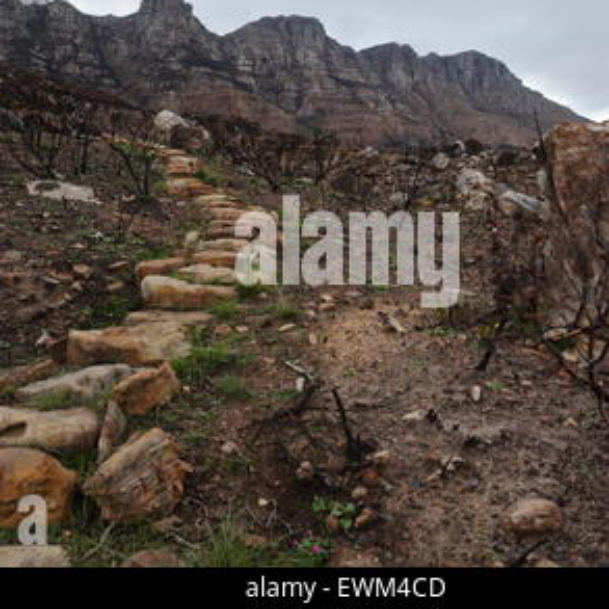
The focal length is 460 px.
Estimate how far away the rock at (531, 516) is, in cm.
194.3
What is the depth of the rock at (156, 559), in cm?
177.0
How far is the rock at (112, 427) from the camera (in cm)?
241.6
